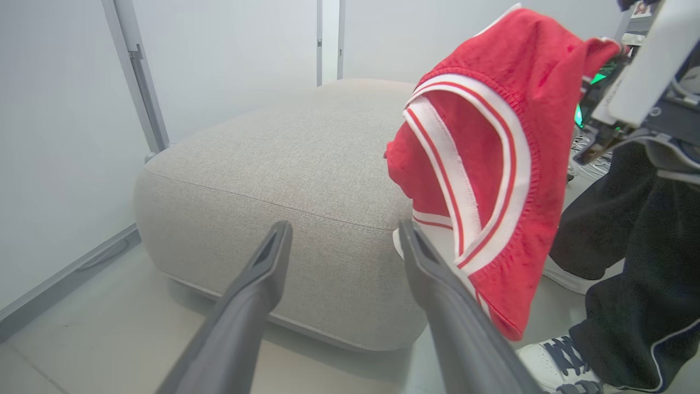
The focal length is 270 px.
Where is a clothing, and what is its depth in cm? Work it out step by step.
Location: (477, 151)
Endpoints: (398, 132), (564, 189)
Span in pixels = sqrt((564 - 398)**2 + (189 - 132)**2) = 176 px
Physical span ~ 11.5 cm
Distance from the camera = focal length * physical span / span in pixels = 270 * 11.5 / 176 = 17.6 cm
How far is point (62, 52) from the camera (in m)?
0.482
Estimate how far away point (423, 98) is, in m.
0.197
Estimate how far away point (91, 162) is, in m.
0.576
